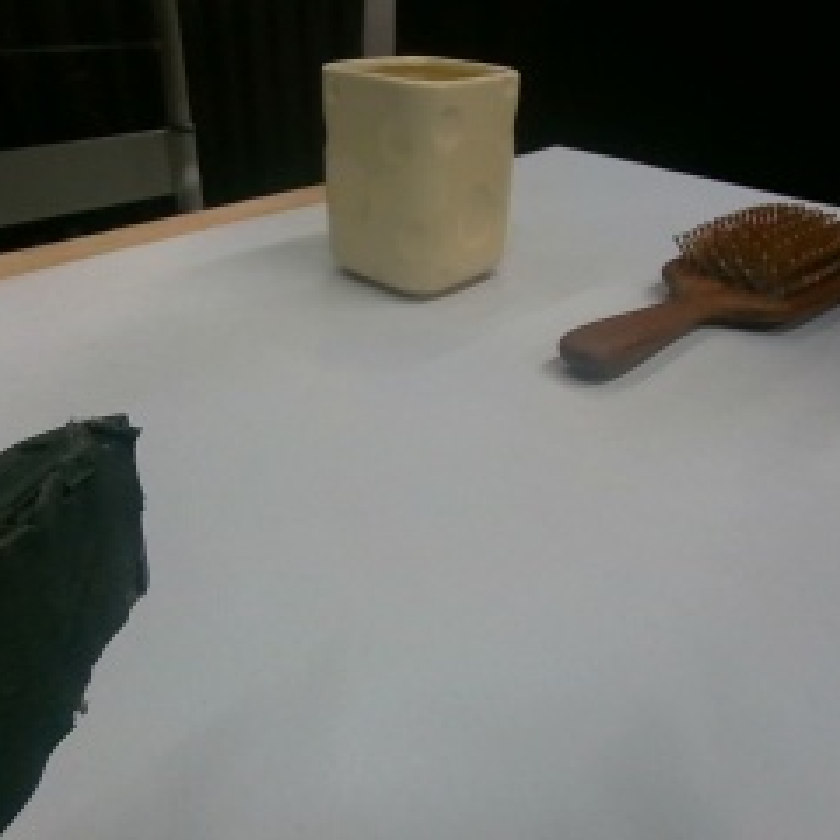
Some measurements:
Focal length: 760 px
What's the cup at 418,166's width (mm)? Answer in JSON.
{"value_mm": 97}

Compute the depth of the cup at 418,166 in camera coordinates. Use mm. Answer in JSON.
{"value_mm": 368}

